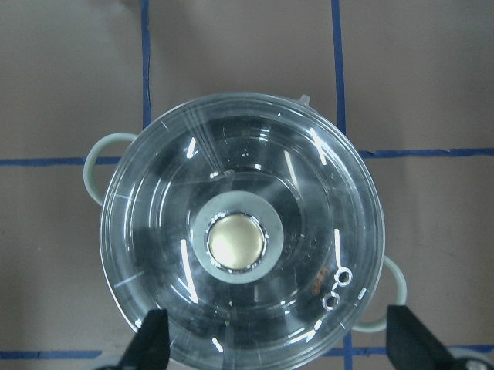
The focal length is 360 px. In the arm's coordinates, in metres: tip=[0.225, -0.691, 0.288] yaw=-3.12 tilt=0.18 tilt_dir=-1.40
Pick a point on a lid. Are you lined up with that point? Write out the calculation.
Lid: at (242, 225)
Where the gripper would land: (269, 275)
Error right in the picture: about -0.018 m
Error up in the picture: about 0.038 m
Picture right, in the arm's axes = (cos(yaw), sin(yaw)) = (cos(-3.12), sin(-3.12)) = (-1.000, -0.022)
Picture up, in the arm's axes = (-sin(yaw), cos(yaw)) = (0.022, -1.000)
Move = error right * picture right + error up * picture up = -0.018 * (-1.000, -0.022) + 0.038 * (0.022, -1.000) = (0.019, -0.038) m
Goal = tip + move = (0.225, -0.691) + (0.019, -0.038) = (0.244, -0.729) m
Length of the move = sqrt(0.019^2 + (-0.038)^2) = 0.042 m
Lined up (within 0.02 m)? 0.042 >= 0.02, so no
